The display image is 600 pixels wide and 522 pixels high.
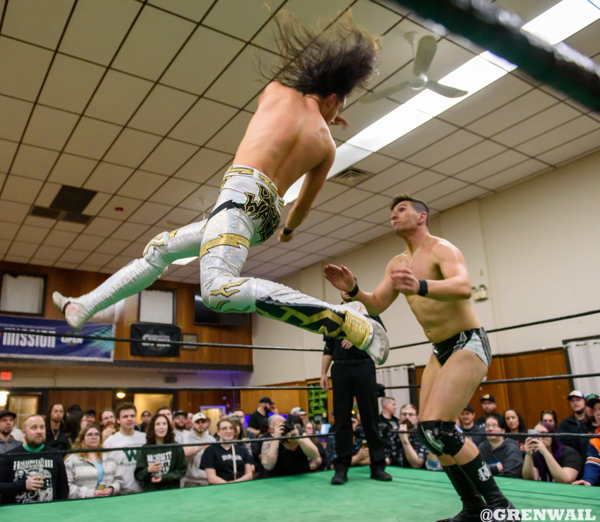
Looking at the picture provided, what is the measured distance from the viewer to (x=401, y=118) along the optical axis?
5023mm

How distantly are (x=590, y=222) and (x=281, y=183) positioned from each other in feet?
17.2

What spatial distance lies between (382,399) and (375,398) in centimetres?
279

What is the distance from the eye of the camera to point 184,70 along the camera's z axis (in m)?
4.14

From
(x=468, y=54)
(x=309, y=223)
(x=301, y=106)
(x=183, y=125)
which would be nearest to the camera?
(x=301, y=106)

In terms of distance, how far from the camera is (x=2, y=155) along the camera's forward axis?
5227 mm

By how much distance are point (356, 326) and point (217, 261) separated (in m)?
0.40

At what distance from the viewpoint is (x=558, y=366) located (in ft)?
18.7

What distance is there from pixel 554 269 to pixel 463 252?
1232mm

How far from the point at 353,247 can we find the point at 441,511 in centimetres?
679

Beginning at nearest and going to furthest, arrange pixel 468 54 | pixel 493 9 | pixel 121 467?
pixel 493 9, pixel 121 467, pixel 468 54

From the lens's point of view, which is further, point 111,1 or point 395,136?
point 395,136

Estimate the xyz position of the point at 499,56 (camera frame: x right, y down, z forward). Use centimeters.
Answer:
(12, -12, 30)

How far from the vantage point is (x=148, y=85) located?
4.30 meters

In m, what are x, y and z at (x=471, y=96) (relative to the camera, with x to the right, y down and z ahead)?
(1.57, -1.50, 4.64)

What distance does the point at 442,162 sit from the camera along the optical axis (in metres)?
5.81

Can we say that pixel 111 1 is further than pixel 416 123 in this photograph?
No

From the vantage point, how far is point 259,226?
4.89ft

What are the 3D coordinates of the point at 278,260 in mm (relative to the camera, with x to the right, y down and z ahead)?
(-377, -13, 9000)

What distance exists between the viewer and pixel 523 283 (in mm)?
6211

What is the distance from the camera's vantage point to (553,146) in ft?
18.1

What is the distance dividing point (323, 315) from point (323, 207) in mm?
5663

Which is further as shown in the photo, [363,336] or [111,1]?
[111,1]
